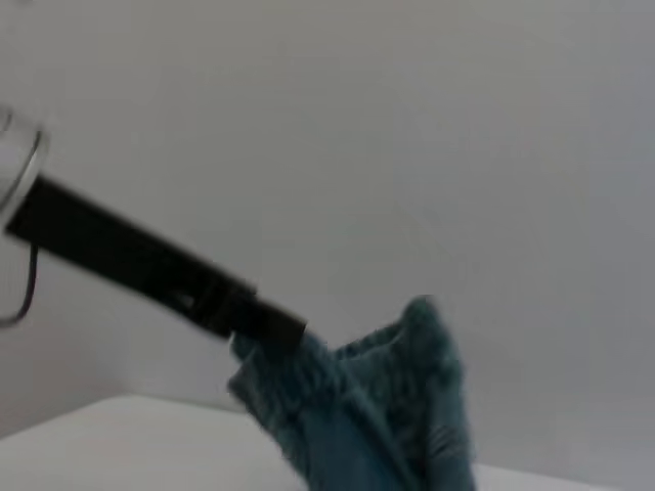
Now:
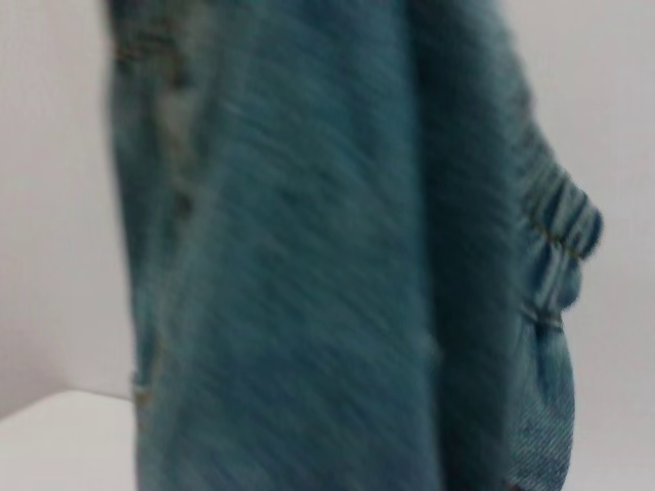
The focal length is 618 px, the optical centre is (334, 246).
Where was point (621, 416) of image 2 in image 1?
[617, 423]
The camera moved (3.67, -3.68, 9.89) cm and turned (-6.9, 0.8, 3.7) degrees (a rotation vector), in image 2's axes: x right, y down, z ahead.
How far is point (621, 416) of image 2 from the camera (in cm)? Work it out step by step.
Same point in image 1: (617, 423)
Lens distortion: small
Without the rotation = (617, 423) rotated by (6.9, -0.8, -3.7) degrees = (608, 326)
Shift in y = 326 - 416 = -90 px
Pixels from centre = 326 - 246 = 80 px
Depth = (focal length × move down - pixels from centre × move ahead) / shift = (618 × (-3.68) - 80 × 9.89) / (-90) = (-2274.24 - 791.2) / (-90) = -3065.44 / (-90) = 34.1 cm
